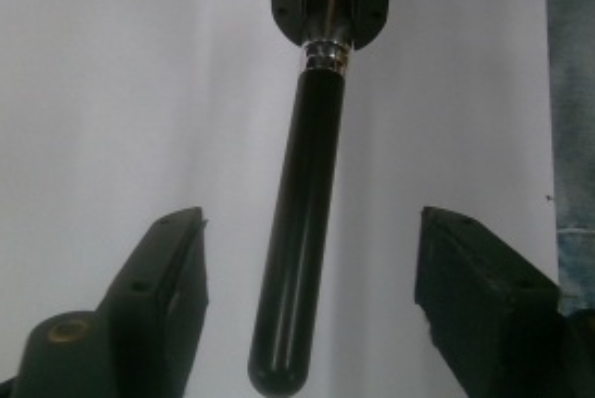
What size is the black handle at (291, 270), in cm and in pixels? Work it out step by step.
Actual span ≈ 6.9 cm
Edge pixels: (274, 397), (320, 70)
Span in the image = √((320 − 274)² + (397 − 70)²) = 330 px
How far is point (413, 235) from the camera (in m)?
0.179
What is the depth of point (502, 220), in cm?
17.9
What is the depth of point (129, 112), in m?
0.195
